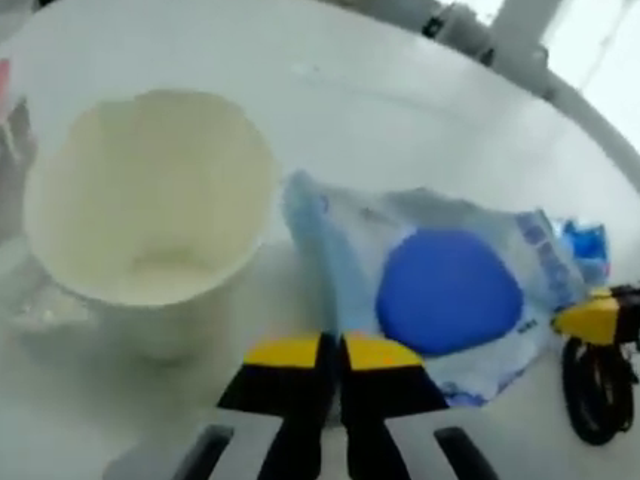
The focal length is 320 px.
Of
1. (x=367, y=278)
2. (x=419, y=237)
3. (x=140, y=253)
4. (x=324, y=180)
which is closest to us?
(x=140, y=253)

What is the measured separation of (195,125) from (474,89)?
27.20 inches

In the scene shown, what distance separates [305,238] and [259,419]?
0.299ft

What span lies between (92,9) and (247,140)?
20.07 inches

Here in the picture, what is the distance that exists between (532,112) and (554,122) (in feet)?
0.73

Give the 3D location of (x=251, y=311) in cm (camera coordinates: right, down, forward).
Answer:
(-3.1, 3.3, 14.0)

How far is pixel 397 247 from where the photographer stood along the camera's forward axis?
0.17m

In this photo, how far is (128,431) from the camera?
88 mm

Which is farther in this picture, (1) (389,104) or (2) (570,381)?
(1) (389,104)

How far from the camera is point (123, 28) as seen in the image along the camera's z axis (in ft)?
0.90

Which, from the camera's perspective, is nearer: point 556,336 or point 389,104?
point 556,336

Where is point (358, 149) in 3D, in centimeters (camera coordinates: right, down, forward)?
(3.2, -7.5, 25.4)

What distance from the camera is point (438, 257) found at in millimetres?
171

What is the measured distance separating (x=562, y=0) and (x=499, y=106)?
8.208ft

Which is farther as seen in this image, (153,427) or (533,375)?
(533,375)

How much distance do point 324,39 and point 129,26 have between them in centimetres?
30.6

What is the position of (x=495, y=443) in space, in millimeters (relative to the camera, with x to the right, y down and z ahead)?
(38, 47, 52)

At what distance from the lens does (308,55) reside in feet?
1.19

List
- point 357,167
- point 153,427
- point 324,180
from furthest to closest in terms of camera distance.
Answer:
point 357,167 → point 324,180 → point 153,427

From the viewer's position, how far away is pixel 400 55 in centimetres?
53.2

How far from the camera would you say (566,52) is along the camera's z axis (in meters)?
1.63

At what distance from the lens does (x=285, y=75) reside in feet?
1.00

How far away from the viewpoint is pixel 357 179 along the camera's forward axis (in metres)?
0.23
